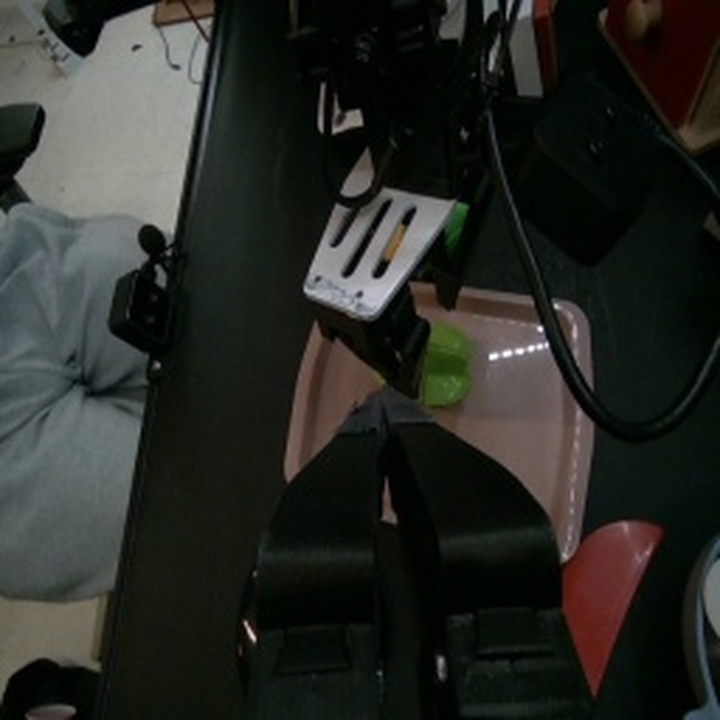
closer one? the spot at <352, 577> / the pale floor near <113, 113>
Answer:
the spot at <352, 577>
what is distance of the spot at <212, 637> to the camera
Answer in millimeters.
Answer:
316 millimeters
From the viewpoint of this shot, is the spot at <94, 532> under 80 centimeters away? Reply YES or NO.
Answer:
YES
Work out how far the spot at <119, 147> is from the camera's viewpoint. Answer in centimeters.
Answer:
142.1 centimeters
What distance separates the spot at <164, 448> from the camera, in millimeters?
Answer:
378 millimeters
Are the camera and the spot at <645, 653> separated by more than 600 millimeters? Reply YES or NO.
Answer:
NO
